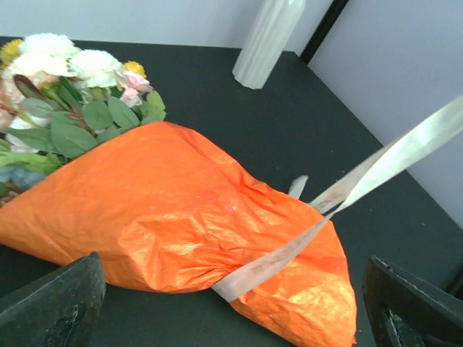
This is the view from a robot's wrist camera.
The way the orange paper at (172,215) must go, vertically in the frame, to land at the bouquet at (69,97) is up.
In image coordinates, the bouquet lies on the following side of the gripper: left.
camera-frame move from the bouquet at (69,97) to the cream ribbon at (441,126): 34 cm to the right, 5 cm down and 9 cm back
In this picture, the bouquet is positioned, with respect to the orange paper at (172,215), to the left.
